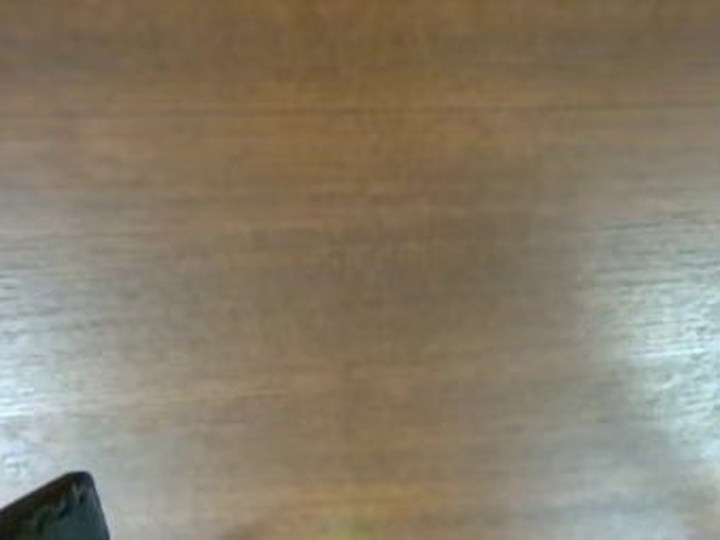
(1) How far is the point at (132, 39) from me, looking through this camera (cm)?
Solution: 22.2 cm.
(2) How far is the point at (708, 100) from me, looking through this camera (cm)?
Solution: 22.9 cm.
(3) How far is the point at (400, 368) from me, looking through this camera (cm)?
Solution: 27.5 cm.
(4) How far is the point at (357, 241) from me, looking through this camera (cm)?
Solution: 25.2 cm.
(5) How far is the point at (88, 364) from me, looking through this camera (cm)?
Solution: 27.2 cm.
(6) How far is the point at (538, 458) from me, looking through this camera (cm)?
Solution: 29.7 cm.
